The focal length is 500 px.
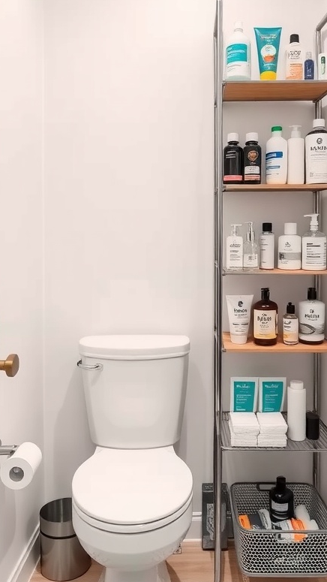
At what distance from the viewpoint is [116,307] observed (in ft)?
6.61

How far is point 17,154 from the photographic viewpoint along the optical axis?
1681mm

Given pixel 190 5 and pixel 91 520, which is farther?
pixel 190 5

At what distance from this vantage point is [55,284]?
2022mm

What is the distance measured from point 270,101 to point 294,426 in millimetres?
1217

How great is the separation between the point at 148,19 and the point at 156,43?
97 mm

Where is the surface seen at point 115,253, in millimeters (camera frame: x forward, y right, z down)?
(1999, -191, -152)

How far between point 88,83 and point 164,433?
137cm

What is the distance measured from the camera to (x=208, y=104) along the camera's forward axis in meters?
1.93

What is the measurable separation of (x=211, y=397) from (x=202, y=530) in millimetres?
512

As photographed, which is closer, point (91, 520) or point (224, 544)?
point (91, 520)

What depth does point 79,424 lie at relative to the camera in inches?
81.8

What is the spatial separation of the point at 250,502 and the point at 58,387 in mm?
887

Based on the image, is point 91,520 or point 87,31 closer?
point 91,520

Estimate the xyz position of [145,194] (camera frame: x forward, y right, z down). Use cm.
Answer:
(197, -7, -39)

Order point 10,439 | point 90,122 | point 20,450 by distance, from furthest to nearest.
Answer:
point 90,122
point 10,439
point 20,450

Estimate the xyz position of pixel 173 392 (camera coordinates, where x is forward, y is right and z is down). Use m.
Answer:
(1.85, 0.04, 0.37)

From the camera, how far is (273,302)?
1818 mm

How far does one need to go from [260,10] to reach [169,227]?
3.02ft

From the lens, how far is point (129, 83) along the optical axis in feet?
6.33

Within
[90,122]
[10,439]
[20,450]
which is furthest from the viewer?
[90,122]

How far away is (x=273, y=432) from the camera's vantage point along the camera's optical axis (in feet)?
5.75

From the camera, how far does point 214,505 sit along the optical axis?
1862 millimetres
